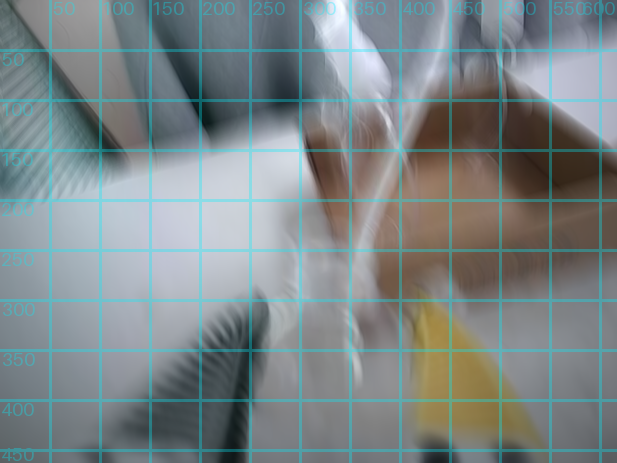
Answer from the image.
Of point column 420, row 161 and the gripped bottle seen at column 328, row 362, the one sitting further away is point column 420, row 161.
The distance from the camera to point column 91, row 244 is 369 mm.
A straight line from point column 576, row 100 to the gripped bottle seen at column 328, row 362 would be 350 mm long.
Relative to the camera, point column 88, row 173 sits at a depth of 918 mm.
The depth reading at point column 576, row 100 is 356 mm.
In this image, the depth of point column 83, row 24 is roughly 855 mm.
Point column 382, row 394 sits 115 mm from the camera.
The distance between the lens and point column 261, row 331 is 121 mm.
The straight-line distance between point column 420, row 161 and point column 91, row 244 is 282 mm.
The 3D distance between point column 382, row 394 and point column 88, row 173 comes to 953 mm.
